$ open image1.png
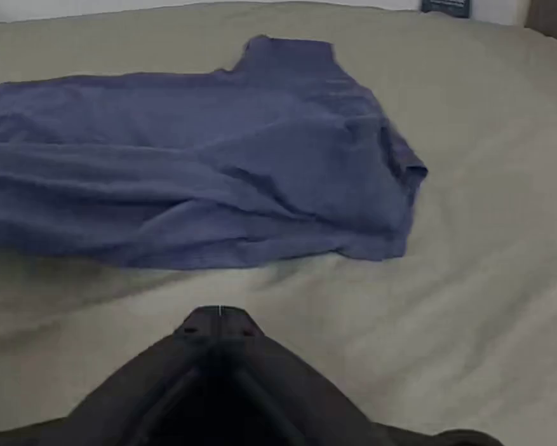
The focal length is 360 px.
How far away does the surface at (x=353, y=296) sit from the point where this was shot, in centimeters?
25.5
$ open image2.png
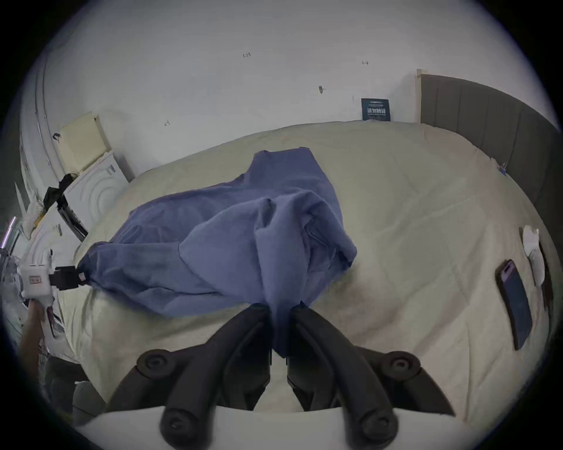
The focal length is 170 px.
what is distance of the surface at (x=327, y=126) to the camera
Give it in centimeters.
66.7
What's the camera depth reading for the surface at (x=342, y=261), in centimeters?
17.1
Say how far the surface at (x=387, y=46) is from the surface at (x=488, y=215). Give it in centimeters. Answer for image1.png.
44.2
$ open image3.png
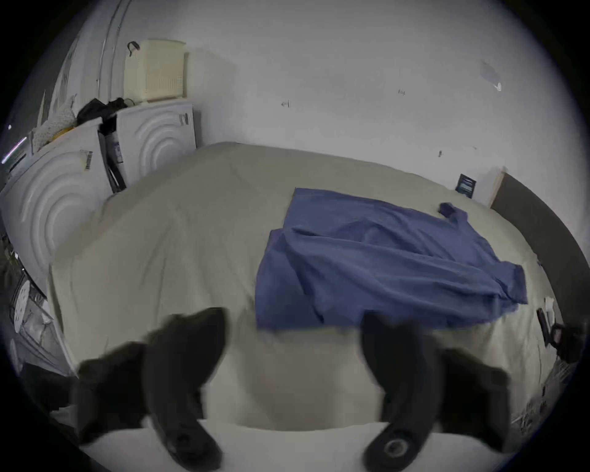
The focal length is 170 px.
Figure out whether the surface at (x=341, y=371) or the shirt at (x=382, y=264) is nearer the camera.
surface at (x=341, y=371)
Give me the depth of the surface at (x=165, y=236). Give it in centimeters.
27.4
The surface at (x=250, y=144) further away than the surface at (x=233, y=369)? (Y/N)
Y
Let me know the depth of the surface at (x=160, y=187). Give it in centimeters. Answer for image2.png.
54.9
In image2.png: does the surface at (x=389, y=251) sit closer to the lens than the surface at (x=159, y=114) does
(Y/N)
Y
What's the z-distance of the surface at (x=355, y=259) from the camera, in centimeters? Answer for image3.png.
20.2
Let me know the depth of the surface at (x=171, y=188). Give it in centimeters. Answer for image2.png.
49.6
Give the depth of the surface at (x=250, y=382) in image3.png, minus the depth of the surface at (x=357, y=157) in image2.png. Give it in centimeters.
-23.2
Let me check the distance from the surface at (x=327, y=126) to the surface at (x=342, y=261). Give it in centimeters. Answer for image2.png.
71.9
